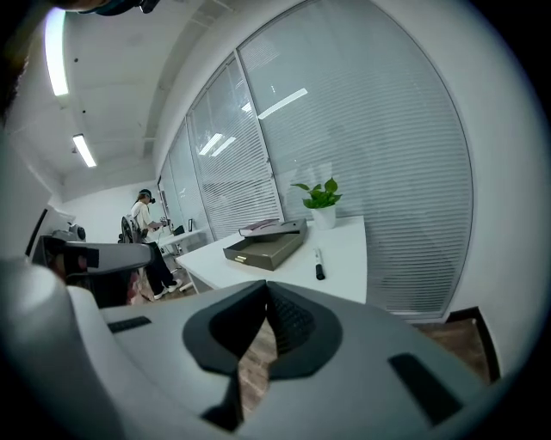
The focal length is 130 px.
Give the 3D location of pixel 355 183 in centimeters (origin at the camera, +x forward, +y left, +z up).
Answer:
(54.7, -39.9, 17.0)

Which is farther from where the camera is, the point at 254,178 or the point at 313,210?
the point at 254,178

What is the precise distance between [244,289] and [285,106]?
2.928 ft

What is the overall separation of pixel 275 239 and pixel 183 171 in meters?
1.838

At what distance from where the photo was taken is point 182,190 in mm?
1778

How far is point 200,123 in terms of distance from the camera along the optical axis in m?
1.110

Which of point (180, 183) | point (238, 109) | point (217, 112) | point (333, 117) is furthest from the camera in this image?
point (180, 183)

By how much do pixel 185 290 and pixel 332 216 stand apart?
205.1 cm

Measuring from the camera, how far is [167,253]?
2106mm

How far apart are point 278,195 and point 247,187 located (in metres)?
0.290

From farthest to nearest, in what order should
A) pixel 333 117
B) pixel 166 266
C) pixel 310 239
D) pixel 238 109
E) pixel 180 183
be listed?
pixel 180 183
pixel 166 266
pixel 238 109
pixel 333 117
pixel 310 239

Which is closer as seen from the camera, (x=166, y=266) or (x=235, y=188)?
(x=235, y=188)

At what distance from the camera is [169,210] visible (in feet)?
8.730

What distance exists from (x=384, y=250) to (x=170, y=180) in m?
3.073

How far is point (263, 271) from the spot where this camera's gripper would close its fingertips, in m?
0.226

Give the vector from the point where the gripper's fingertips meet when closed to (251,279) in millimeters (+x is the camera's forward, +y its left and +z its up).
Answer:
(185, 42, -93)

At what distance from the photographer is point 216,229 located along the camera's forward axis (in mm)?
1420

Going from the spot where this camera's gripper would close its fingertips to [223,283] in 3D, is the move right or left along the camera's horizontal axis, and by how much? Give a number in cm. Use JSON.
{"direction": "left", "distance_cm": 11.8}

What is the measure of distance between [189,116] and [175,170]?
0.971 m

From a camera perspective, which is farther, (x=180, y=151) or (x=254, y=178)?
(x=180, y=151)

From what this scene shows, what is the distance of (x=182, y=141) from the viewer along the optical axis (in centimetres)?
144.1

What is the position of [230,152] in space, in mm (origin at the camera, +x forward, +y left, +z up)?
(968, 345, 544)

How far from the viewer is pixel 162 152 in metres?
1.976

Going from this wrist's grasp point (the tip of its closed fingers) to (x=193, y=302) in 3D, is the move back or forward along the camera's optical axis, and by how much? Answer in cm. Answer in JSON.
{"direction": "back", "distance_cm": 4.5}

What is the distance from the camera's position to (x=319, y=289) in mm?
209

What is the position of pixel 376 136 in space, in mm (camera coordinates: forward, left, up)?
(427, -463, 369)

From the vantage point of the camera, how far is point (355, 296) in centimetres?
16.7
